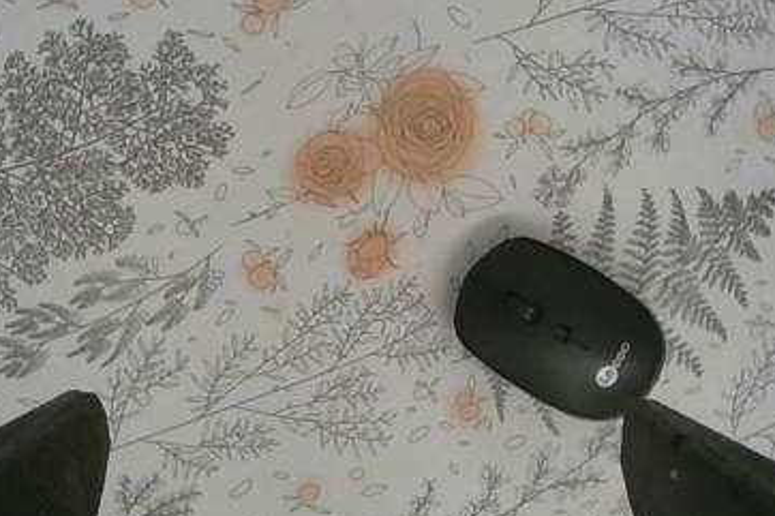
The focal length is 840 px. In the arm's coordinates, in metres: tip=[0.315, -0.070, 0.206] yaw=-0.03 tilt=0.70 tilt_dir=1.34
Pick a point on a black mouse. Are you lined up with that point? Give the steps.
Black mouse: pixel (544, 317)
Spot straight below the gripper: (284, 263)
Offset right in the image ≈ 0.103 m
Offset up in the image ≈ -0.020 m
Image right, in the arm's axes = (cos(yaw), sin(yaw)) = (cos(-0.03), sin(-0.03)) = (1.000, -0.030)
Image up, in the arm's axes = (-sin(yaw), cos(yaw)) = (0.030, 1.000)
Move = offset right · image right + offset up · image up = 0.103 · (1.000, -0.030) + (-0.020) · (0.030, 1.000) = (0.102, -0.023) m
New position = tip + move = (0.315, -0.070) + (0.102, -0.023) = (0.417, -0.093) m
Length of the move = √(0.102² + (-0.023)²) = 0.105 m
Lined up (within 0.02 m)? 0.105 ≥ 0.02, so no
